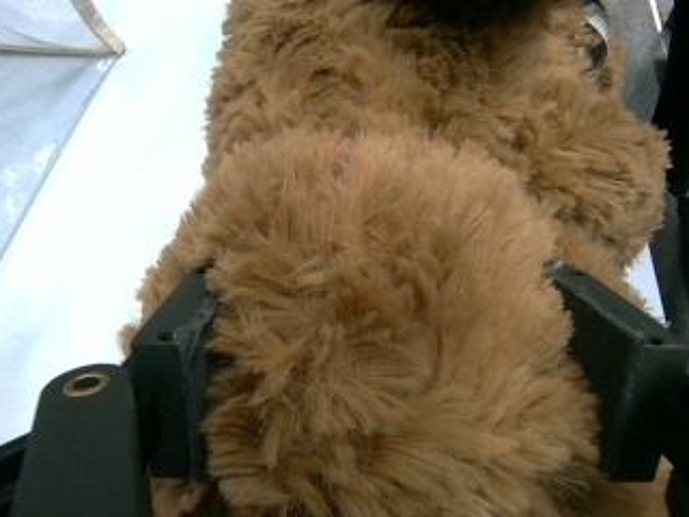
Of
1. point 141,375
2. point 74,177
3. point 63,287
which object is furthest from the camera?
point 74,177

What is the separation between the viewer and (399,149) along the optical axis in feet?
0.304

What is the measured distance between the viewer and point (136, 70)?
299 millimetres

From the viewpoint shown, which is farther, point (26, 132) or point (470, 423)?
point (26, 132)

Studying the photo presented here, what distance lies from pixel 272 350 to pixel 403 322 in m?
0.022

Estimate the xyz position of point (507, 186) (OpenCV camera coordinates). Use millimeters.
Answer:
(32, -14, 91)

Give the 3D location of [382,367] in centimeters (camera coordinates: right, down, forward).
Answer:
(0.6, 1.7, 7.4)

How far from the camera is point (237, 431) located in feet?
0.241

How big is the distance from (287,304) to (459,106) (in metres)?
0.072

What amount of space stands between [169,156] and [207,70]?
2.96 inches

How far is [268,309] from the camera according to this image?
0.078 meters

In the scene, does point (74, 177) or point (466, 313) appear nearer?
point (466, 313)

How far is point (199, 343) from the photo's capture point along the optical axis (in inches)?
2.86

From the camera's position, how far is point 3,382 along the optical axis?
0.629ft

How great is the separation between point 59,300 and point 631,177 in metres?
0.227

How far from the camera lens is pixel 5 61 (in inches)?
12.09

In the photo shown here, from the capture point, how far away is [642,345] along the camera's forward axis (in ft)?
0.229

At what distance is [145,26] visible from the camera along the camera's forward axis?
0.324 m

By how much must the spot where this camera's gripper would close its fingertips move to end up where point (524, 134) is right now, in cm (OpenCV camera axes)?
(3.6, -3.9, 0.4)

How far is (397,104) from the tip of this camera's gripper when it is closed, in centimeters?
4.6

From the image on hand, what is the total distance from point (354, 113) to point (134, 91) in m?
0.232

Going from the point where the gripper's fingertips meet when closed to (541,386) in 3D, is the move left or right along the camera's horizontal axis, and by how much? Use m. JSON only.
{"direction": "right", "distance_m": 0.023}

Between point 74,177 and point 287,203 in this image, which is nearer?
point 287,203

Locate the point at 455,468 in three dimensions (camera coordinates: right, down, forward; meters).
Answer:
(0.017, 0.032, 0.070)

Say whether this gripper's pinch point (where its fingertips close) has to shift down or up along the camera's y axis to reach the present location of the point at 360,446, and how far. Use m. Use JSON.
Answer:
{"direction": "down", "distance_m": 0.021}

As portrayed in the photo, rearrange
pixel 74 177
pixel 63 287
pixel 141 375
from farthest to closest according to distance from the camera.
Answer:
1. pixel 74 177
2. pixel 63 287
3. pixel 141 375

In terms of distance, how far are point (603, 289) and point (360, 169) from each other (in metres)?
0.051
